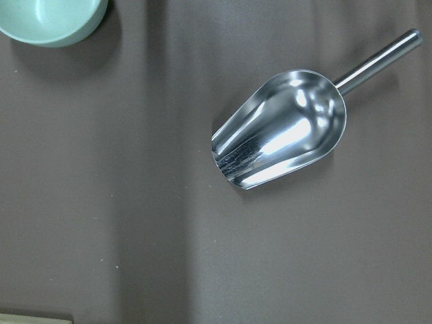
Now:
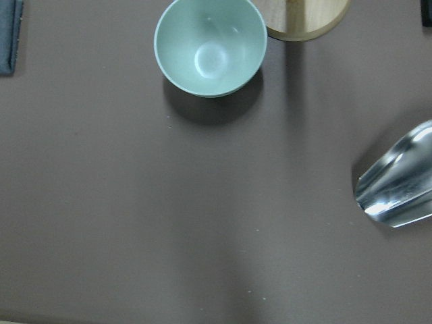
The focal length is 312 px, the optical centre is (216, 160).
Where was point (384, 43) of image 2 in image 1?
out of view
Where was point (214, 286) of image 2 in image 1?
[65, 255]
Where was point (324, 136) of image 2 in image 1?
[185, 92]
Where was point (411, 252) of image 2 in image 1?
[270, 216]
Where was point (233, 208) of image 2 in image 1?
[86, 172]
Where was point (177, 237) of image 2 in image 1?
[26, 203]
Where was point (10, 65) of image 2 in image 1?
out of view
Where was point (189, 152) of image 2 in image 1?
[39, 110]
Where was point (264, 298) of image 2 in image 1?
[117, 266]
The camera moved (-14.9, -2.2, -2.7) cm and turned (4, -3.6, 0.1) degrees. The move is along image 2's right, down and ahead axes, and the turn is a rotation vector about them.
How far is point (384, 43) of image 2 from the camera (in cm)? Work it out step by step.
Match in image 1: out of view, so can't triangulate
Depth ≈ 39.9 cm
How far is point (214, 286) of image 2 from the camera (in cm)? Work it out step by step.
Match in image 1: (65, 255)
Lens distortion: small
Corrected for the turn = (65, 255) rotated by (-4, 3.6, -0.1) degrees = (85, 277)
Shift in x = 85 - 214 = -129 px
Pixels from centre = 85 - 216 = -131 px
Depth = (focal length × move right - pixels from centre × move ahead) / shift = (312 × (-14.9) - (-131) × (-2.7)) / (-129) = (-4648.8 - 353.7) / (-129) = -5002.5 / (-129) = 38.8 cm
